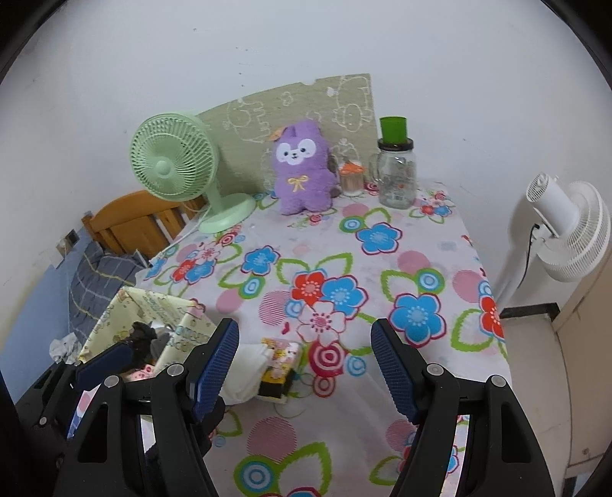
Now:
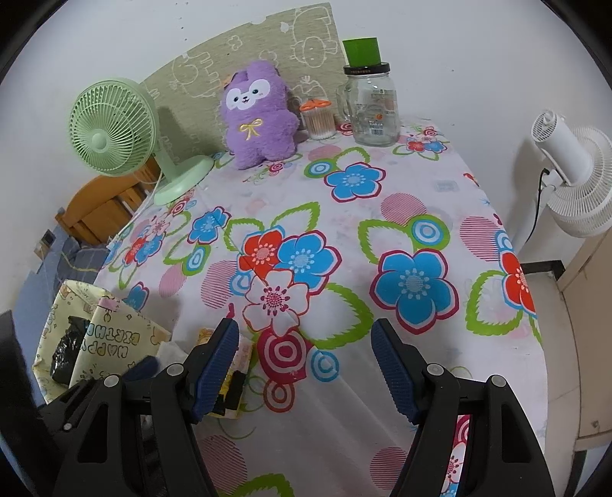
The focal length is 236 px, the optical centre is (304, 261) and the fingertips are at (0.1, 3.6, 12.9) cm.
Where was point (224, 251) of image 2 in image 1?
[277, 283]
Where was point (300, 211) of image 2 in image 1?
[338, 259]
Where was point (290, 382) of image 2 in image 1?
[333, 376]
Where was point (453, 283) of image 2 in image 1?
[444, 316]
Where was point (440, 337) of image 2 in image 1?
[432, 351]
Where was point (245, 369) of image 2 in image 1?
[296, 368]
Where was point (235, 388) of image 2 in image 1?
[288, 381]
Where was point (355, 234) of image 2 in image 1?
[378, 280]
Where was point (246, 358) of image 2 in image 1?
[298, 360]
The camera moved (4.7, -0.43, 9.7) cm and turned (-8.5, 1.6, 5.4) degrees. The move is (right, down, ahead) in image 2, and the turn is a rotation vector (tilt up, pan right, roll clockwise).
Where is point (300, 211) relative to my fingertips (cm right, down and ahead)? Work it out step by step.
Same point in image 1: (338, 259)
Lens distortion: small
Without the rotation = (338, 259) rotated by (8.5, -1.6, -5.4) degrees = (330, 221)
Parallax in x = 330 - 300 = 30 px
Pixels from centre = 330 - 304 = 26 px
Depth = (focal length × move right - pixels from centre × move ahead) / parallax = (236 × 4.7 - 26 × 9.7) / 30 = (1109.2 - 252.2) / 30 = 857 / 30 = 28.6 cm
Right of the camera ≈ -0.4 cm
Down from the camera ≈ -6.2 cm
From the fingertips = (right, down, depth) - fingertips = (-0.4, -6.2, 28.6) - (0.1, 3.6, 12.9) = (-0.5, -9.8, 15.7) cm
Between the fingers? no
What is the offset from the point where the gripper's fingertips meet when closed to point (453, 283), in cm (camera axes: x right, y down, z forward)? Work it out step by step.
Same point in image 1: (444, 316)
Lens distortion: too large to triangulate
Estimated depth ≈ 18.0 cm
Right of the camera ≈ 13.4 cm
Down from the camera ≈ 1.9 cm
From the fingertips = (right, down, depth) - fingertips = (13.4, 1.9, 18.0) - (0.1, 3.6, 12.9) = (13.3, -1.7, 5.1) cm
Between the fingers? no
